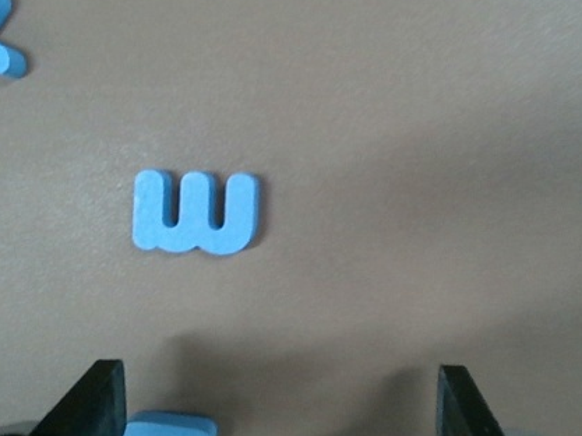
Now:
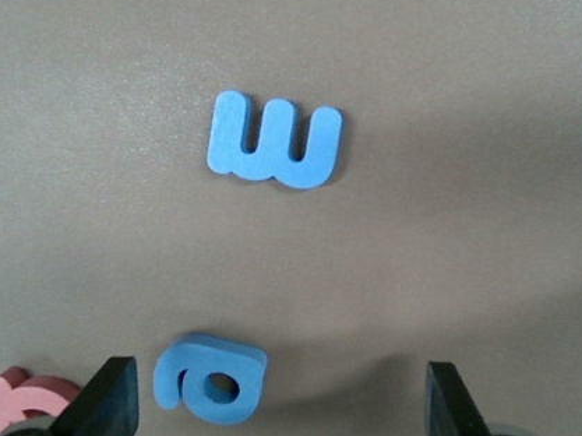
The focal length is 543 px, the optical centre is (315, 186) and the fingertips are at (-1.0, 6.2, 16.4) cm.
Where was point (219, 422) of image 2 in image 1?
out of view
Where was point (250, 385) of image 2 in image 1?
out of view
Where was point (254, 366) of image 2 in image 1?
out of view
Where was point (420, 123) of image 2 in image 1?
[334, 175]
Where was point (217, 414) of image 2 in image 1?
out of view
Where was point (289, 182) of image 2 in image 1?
[213, 249]
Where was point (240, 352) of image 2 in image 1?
[187, 425]
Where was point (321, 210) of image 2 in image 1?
[251, 271]
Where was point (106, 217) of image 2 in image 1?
[45, 306]
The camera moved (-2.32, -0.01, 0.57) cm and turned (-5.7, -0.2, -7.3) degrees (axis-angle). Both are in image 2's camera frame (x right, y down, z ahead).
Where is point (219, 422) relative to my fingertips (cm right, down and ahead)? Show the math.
In image 1: out of view, so can't triangulate
Depth by eye ≈ 16.5 cm
Right of the camera = (x − centre x) × depth ÷ focal length = (219 − 315) × 16.5 ÷ 543 = -2.9 cm
Down from the camera = (y − centre y) × depth ÷ focal length = (422 − 186) × 16.5 ÷ 543 = 7.2 cm
Offset = (right, down, depth) − fingertips = (-2.9, 7.2, 16.5) − (-1.0, 6.2, 16.4) = (-1.9, 1.0, 0.1) cm
Between the fingers? yes
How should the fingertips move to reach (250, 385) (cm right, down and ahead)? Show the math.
In image 1: out of view, so can't triangulate
Depth by eye ≈ 16.2 cm
Right of the camera = (x − centre x) × depth ÷ focal length = (250 − 315) × 16.2 ÷ 543 = -1.9 cm
Down from the camera = (y − centre y) × depth ÷ focal length = (385 − 186) × 16.2 ÷ 543 = 5.9 cm
Offset = (right, down, depth) − fingertips = (-1.9, 5.9, 16.2) − (-1.0, 6.2, 16.4) = (-0.9, -0.3, -0.2) cm
Between the fingers? yes
